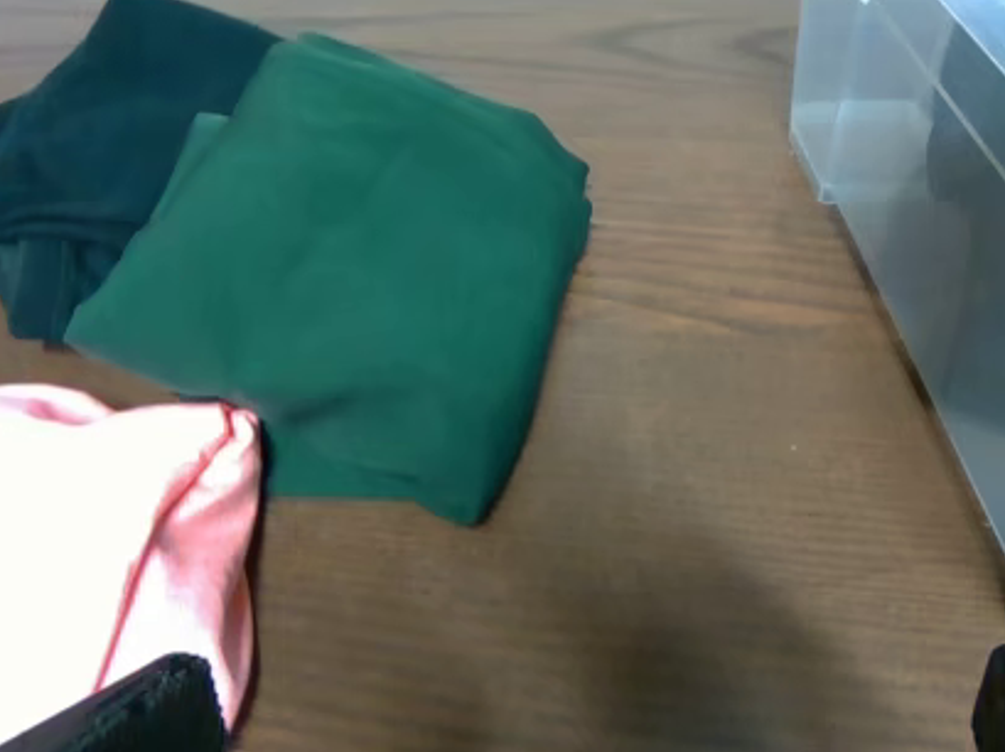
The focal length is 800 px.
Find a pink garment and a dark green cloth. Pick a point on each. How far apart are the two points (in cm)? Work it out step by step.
Pink garment: at (18, 519), depth ≈ 20.1 cm
Dark green cloth: at (335, 288), depth ≈ 23.8 cm
Gap across the image ≈ 9.5 cm
Depth gap = 23.8 - 20.1 = 3.7 cm
Straight-line distance = √(gap across the image² + depth gap²) = √(9.5² + 3.7²) = 10.2 cm
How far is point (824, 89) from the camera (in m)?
0.315
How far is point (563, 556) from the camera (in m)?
0.248
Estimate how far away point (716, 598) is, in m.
0.238
